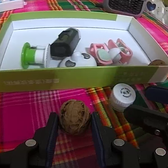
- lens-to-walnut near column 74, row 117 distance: 11 centimetres
